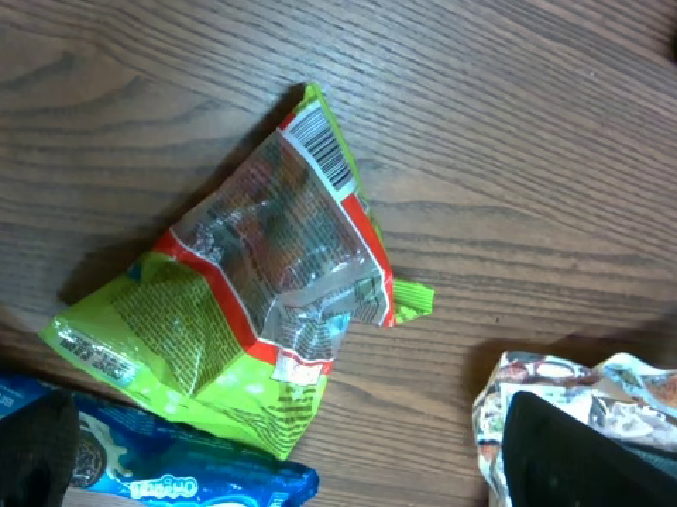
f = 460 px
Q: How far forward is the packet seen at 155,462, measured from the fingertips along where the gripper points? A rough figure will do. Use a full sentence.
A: In the pointing direction, the distance still to close between the jaws and the packet seen at 155,462 is 85 millimeters.
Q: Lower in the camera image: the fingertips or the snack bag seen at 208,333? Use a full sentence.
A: In the camera image, the fingertips appear lower than the snack bag seen at 208,333.
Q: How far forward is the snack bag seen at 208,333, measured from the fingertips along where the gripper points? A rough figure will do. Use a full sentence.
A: In the pointing direction, the distance still to close between the jaws and the snack bag seen at 208,333 is 96 millimeters.
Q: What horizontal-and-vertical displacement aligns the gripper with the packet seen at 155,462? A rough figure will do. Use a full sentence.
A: Pointing the fingers straight at the packet seen at 155,462 calls for a shift of 63 millimeters to the left and 118 millimeters down.
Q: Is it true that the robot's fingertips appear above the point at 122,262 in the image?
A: No.
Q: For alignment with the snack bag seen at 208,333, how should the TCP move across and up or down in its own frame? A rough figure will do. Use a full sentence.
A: To line the gripper up with the snack bag seen at 208,333 in its own frame, it should move 33 millimeters to the left and 48 millimeters down.
